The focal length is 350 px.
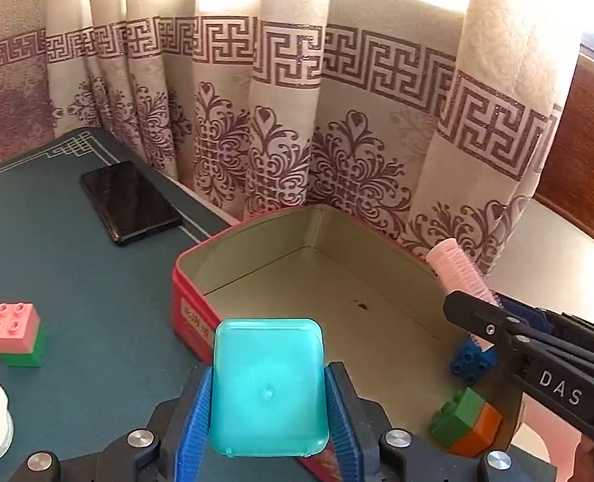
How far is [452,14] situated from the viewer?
0.18 metres

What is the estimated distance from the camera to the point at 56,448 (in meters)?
0.15

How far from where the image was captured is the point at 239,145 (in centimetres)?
35.0

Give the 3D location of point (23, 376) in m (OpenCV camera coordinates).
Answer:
(-0.202, 0.095, 0.183)

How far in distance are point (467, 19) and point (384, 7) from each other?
72 mm

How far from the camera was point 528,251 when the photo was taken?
23.3 cm

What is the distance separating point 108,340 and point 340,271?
0.22m

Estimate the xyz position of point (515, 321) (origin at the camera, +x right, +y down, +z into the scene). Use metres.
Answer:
(0.106, 0.035, 0.139)

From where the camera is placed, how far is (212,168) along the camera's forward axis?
37.0 centimetres

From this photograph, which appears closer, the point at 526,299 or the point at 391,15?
the point at 391,15

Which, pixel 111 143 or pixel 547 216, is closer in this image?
pixel 547 216

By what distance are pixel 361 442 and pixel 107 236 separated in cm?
33.0

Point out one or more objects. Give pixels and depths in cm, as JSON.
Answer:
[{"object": "teal plastic box", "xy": [269, 387], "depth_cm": 10.7}, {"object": "teal table mat", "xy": [91, 257], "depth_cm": 29.3}, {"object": "red tin", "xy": [192, 322], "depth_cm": 21.4}, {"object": "roller", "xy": [461, 271], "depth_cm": 19.2}, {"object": "black phone", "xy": [130, 209], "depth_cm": 34.9}, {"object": "pink-and-green brick", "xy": [17, 333], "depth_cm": 17.3}]

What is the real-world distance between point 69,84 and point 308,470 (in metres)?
0.63

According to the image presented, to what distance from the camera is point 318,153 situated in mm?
320

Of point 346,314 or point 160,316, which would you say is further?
point 346,314

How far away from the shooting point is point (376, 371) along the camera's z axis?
0.840ft

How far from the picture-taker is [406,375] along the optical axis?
10.14 inches
